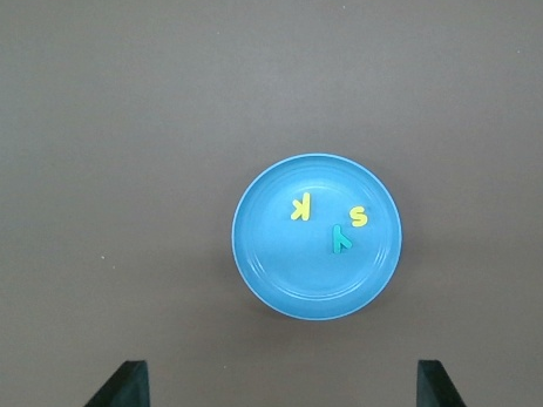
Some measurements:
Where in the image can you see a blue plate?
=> column 297, row 264
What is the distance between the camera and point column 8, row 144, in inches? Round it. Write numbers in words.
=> twenty-two inches
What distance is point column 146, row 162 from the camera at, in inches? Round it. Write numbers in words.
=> twenty-two inches
